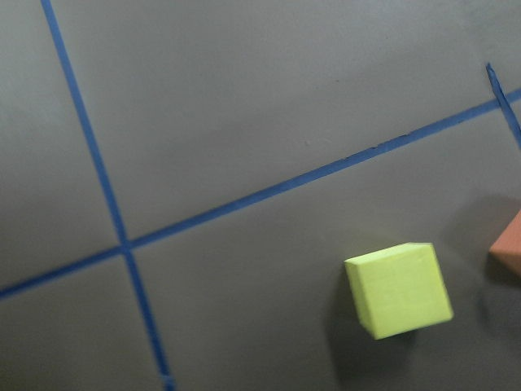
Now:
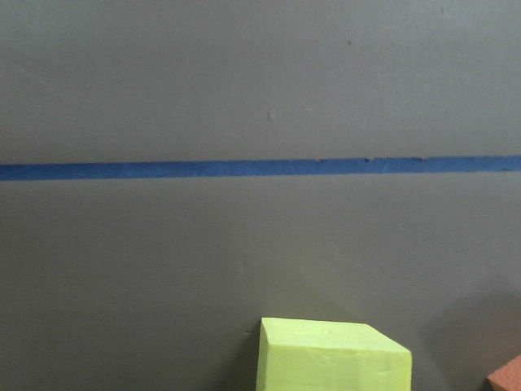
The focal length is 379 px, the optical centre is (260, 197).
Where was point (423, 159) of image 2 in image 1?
[407, 134]
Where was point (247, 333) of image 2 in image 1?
[340, 272]
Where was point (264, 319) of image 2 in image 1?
[346, 260]
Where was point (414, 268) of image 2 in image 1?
[424, 201]
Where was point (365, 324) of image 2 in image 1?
[405, 243]
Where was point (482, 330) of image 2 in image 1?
[477, 223]
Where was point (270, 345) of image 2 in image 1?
[358, 265]
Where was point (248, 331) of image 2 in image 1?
[340, 270]
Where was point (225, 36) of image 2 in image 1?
[263, 105]
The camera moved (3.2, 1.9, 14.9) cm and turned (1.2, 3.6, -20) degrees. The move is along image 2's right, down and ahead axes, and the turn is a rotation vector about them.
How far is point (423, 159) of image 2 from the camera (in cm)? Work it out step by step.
In image 1: (407, 134)
Lens distortion: small
Corrected for the turn = (407, 134) rotated by (-1.2, -3.6, 20) degrees = (391, 192)
Parallax in y = 192 − 159 = 33 px
Pixels from centre = 192 − 197 = -5 px
Depth = (focal length × move down − pixels from centre × move ahead) / parallax = (379 × 1.9 − (-5) × 14.9) / 33 = (720.1 − (-74.5)) / 33 = 794.6 / 33 = 24.1 cm
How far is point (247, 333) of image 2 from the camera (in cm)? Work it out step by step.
In image 1: (340, 272)
Lens distortion: small
Corrected for the turn = (340, 272) rotated by (-1.2, -3.6, 20) degrees = (285, 298)
Parallax in x = 285 − 247 = 38 px
Pixels from centre = 285 − 260 = 25 px
Depth = (focal length × move right − pixels from centre × move ahead) / parallax = (379 × 3.2 − 25 × 14.9) / 38 = (1212.8 − 372.5) / 38 = 840.3 / 38 = 22.1 cm
